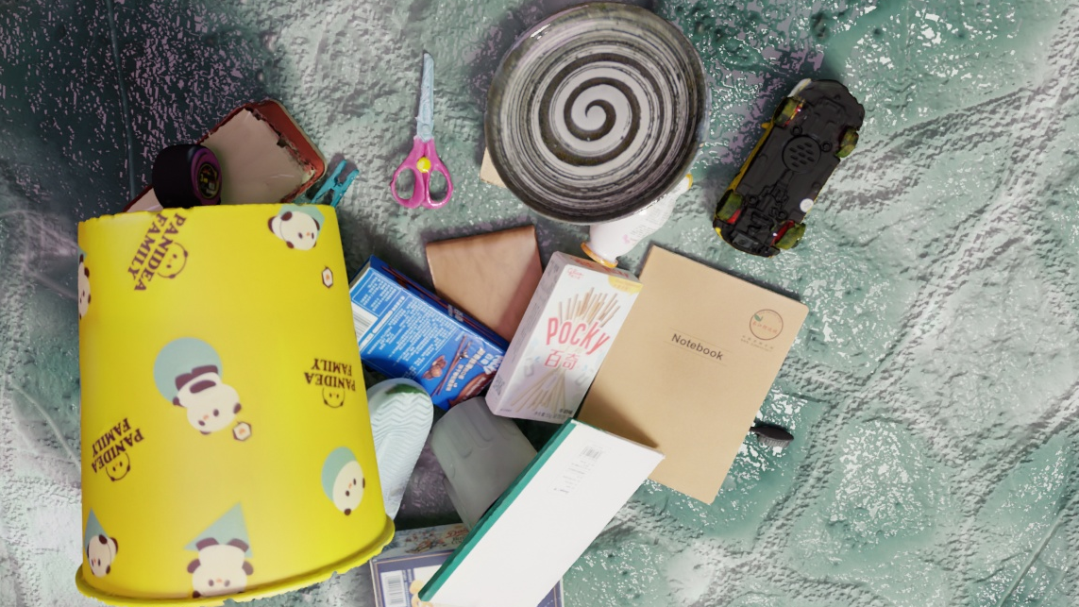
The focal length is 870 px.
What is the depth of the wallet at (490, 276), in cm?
78.7
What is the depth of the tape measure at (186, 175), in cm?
69.3
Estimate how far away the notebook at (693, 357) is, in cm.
78.4
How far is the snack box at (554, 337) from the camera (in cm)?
76.9
